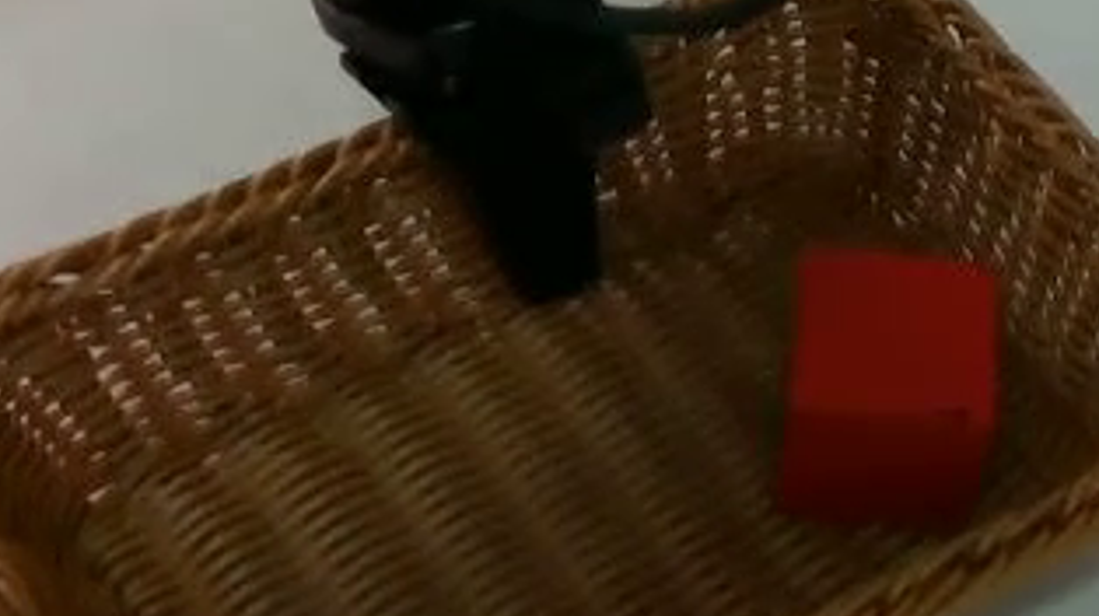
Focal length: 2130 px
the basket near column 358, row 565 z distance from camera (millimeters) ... 525
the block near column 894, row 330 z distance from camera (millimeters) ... 509
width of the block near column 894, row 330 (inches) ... 1.9
